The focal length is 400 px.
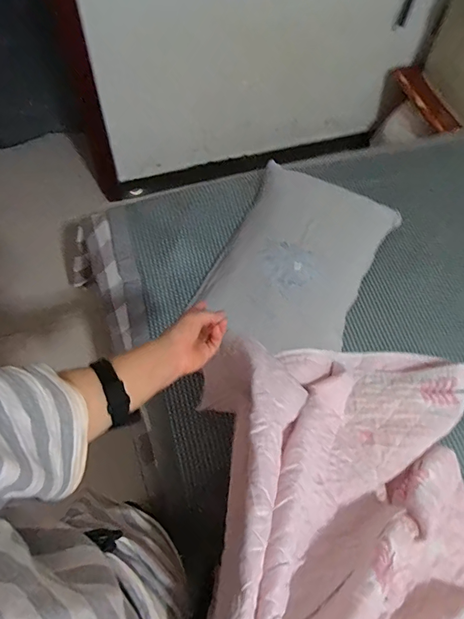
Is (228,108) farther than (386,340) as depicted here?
Yes

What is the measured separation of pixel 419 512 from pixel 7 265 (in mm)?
1650

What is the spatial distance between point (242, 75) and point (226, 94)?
95 millimetres

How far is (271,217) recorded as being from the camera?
1.025 metres

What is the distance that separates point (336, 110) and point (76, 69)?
42.76 inches

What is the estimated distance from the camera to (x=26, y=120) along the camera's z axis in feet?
4.745

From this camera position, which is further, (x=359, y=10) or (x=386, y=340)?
(x=359, y=10)

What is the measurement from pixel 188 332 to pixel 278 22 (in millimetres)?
1438

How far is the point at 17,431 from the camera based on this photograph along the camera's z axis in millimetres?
282

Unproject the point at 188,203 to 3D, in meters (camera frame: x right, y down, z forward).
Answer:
(-0.121, -0.299, 1.109)

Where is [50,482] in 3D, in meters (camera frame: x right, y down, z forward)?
(-0.139, 0.132, 0.302)

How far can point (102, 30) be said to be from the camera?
123.7 cm

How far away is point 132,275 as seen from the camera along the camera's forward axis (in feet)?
3.359

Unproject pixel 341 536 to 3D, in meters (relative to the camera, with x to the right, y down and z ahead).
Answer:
(0.180, 0.371, 0.645)

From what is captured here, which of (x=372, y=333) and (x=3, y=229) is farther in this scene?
(x=3, y=229)

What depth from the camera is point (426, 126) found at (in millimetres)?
1576

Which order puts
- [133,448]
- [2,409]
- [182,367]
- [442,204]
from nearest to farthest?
1. [2,409]
2. [182,367]
3. [133,448]
4. [442,204]

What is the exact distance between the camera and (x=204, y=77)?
1556 millimetres

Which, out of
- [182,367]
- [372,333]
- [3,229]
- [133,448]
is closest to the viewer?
[182,367]

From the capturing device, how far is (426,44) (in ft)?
5.383

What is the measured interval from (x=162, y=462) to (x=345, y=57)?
1.651 m

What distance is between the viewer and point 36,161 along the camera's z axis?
1580mm

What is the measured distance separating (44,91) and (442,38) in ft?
4.671
